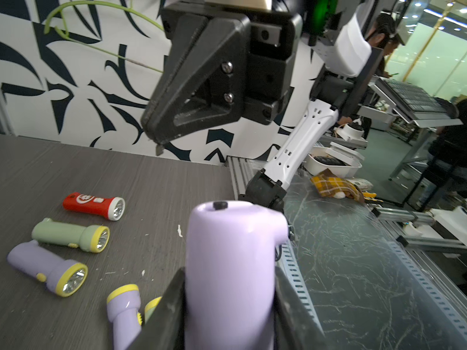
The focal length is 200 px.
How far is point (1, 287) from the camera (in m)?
0.31
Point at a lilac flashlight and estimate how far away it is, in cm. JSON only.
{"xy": [236, 231], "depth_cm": 6.5}
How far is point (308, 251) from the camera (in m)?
0.50
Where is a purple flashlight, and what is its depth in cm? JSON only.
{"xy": [124, 299], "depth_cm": 29.6}
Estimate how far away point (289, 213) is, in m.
0.60
